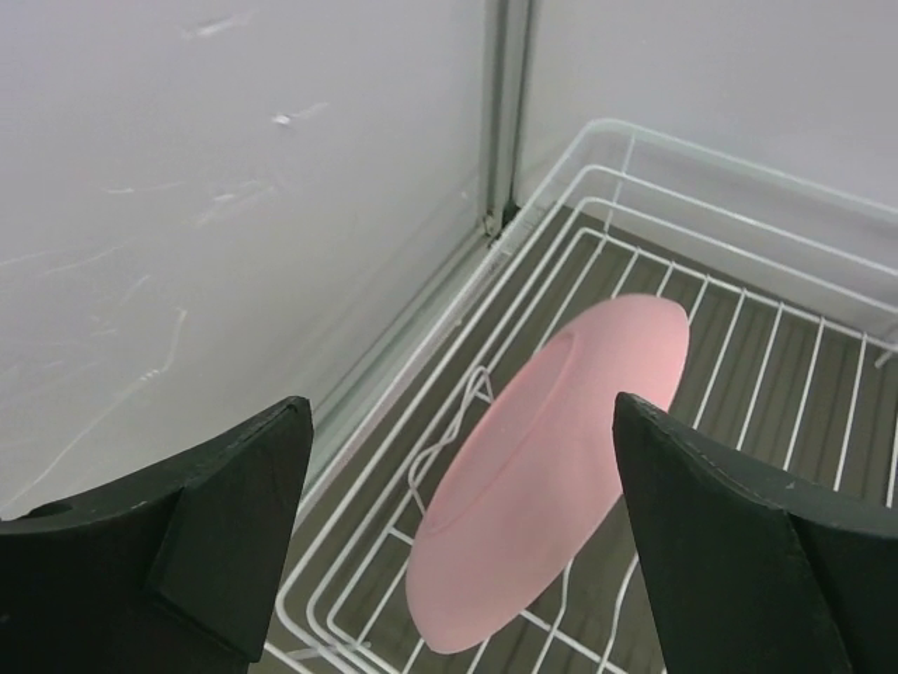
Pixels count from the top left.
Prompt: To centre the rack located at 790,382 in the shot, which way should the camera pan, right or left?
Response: right

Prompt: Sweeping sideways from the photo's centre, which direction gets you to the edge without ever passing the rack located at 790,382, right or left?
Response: left

